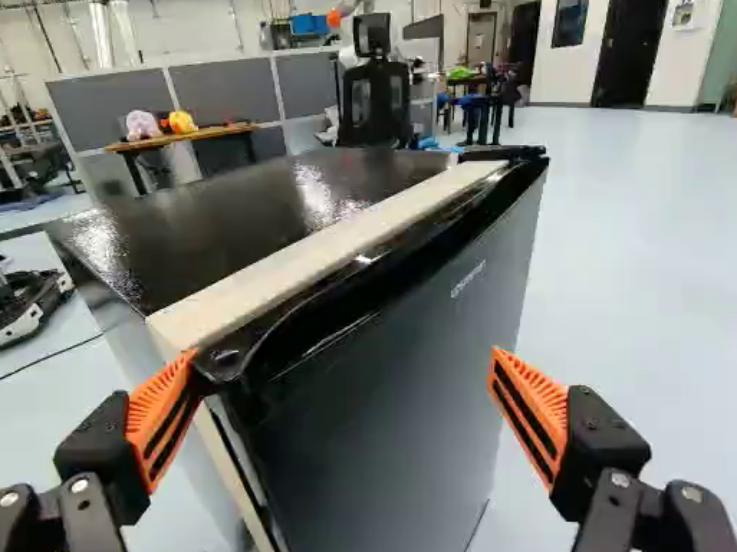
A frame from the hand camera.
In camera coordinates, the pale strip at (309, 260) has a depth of 0.22 m.
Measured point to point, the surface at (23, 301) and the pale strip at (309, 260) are 2.17 m apart.
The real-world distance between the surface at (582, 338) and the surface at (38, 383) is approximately 2.09 m.
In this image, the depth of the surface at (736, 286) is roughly 1.48 m.
